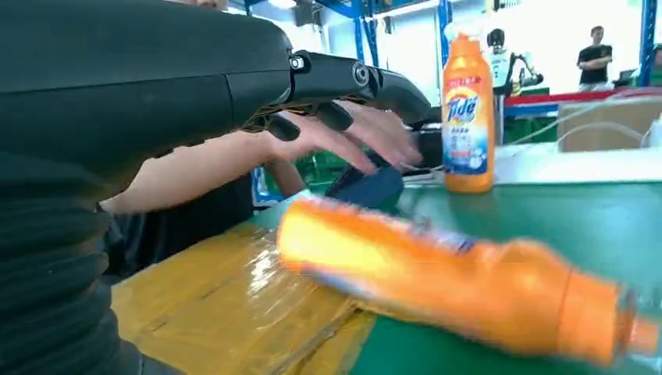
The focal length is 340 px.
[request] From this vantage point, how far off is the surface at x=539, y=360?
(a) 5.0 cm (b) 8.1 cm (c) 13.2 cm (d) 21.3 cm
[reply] (d)
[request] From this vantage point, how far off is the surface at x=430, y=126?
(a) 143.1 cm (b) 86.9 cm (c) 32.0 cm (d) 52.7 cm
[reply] (b)
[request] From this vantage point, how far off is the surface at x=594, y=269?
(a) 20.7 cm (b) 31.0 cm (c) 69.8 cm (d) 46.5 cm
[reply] (b)
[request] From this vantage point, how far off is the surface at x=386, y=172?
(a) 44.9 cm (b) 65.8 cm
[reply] (b)
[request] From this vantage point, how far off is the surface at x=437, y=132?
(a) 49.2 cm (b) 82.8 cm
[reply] (b)
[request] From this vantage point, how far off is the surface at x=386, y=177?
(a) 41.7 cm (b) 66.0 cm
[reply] (b)
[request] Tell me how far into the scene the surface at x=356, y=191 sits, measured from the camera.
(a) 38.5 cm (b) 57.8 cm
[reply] (b)
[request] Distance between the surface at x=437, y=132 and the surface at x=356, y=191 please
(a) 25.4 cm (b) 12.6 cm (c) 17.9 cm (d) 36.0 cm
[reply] (d)
